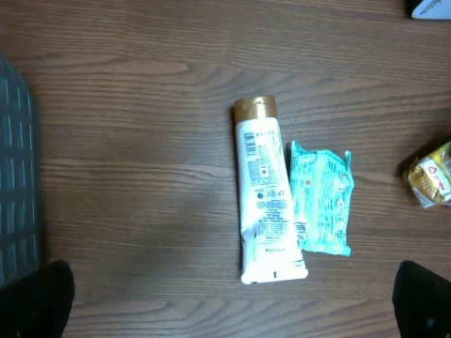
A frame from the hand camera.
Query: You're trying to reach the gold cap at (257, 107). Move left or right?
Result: Right.
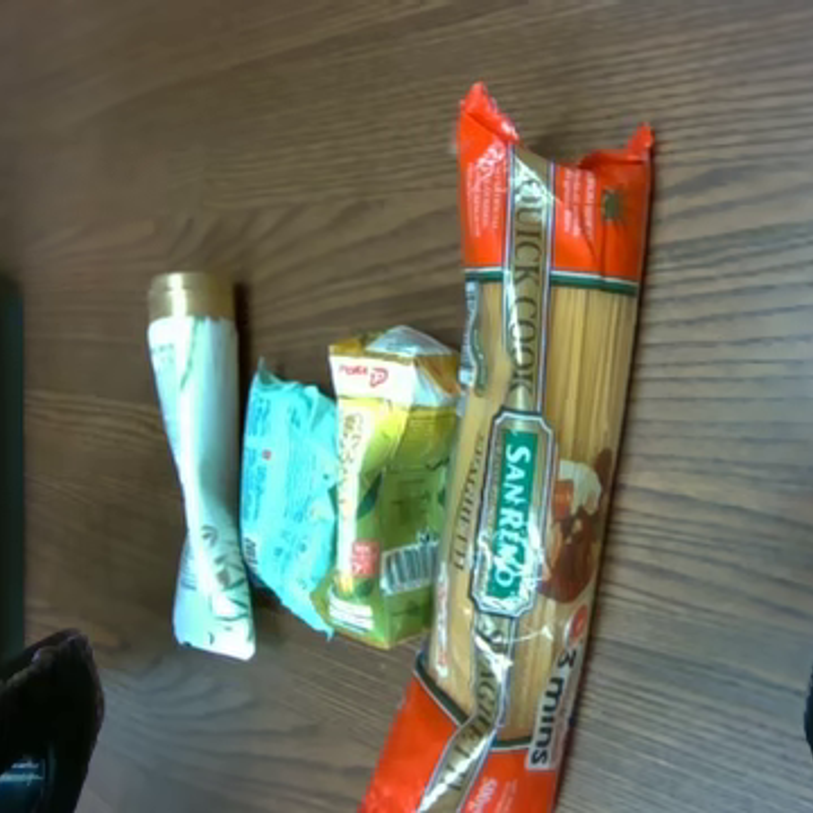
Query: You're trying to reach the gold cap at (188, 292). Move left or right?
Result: Left.
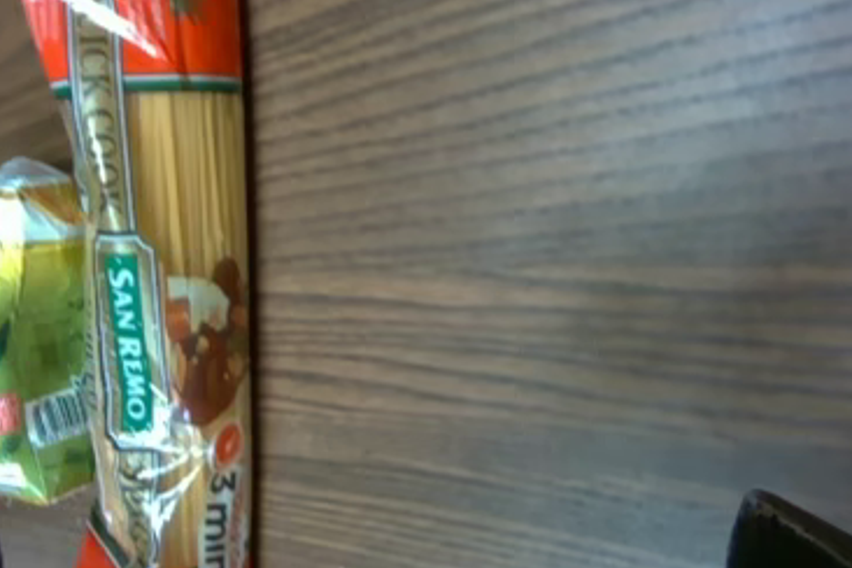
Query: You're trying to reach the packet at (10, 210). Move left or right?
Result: Left.
